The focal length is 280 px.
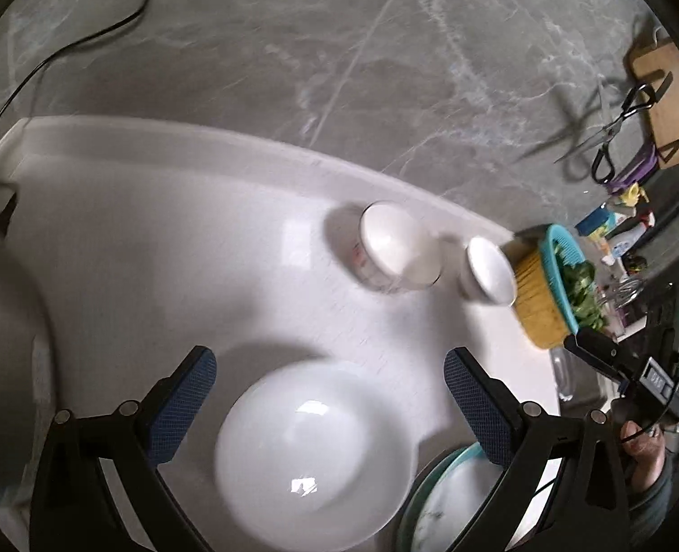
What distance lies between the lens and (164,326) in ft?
0.694

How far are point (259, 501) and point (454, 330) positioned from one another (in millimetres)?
327

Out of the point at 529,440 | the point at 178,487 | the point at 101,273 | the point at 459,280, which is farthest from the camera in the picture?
the point at 459,280

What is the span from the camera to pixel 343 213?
0.380m

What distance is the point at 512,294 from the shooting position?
0.388 m

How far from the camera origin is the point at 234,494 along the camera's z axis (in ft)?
0.506

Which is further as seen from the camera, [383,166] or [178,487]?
[383,166]

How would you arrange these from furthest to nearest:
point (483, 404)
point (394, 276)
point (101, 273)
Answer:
point (394, 276) → point (101, 273) → point (483, 404)

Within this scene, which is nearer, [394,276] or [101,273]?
[101,273]

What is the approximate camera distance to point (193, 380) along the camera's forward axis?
0.082 meters

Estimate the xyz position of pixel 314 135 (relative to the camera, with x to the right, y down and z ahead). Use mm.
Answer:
(-28, -159, 287)

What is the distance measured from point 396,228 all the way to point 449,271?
0.151m

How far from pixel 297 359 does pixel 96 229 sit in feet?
0.846

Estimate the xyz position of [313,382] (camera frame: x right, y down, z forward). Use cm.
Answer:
(-2.1, 8.8, 21.7)

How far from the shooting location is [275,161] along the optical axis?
304 mm

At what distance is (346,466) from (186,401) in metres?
0.193

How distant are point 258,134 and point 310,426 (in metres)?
0.299

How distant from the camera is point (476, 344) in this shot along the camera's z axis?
377 millimetres

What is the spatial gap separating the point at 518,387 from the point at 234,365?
0.448 metres

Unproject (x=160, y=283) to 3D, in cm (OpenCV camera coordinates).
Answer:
(-17.1, 0.7, 22.6)

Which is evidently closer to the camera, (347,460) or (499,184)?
(347,460)

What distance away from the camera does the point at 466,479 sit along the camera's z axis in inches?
9.71

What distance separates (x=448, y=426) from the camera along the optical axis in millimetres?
288
